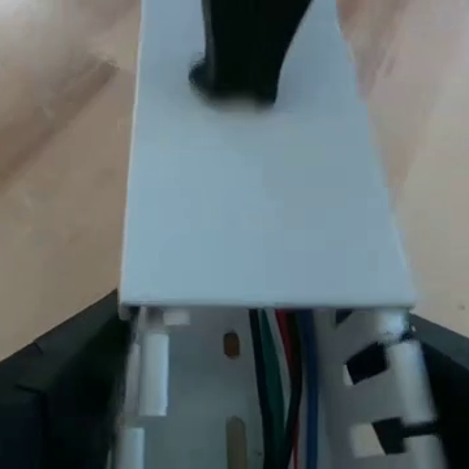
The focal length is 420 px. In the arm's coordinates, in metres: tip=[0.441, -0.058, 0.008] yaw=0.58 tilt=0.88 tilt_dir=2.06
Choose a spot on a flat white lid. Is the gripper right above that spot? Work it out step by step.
Flat white lid: at (259, 196)
Spot straight below the gripper: (243, 309)
Gap right in the picture ≈ -0.004 m
Gap up in the picture ≈ 0.009 m
Picture right, in the arm's axes = (cos(yaw), sin(yaw)) = (cos(0.58), sin(0.58)) = (0.836, 0.548)
Picture up, in the arm's axes = (-sin(yaw), cos(yaw)) = (-0.548, 0.836)
Move = gap right * picture right + gap up * picture up = -0.004 * (0.836, 0.548) + 0.009 * (-0.548, 0.836) = (-0.008, 0.005) m
New position = tip + move = (0.441, -0.058) + (-0.008, 0.005) = (0.433, -0.053) m
Distance to move = sqrt((-0.008)^2 + 0.005^2) = 0.009 m
Lined up (within 0.02 m)? 0.009 < 0.02, so yes
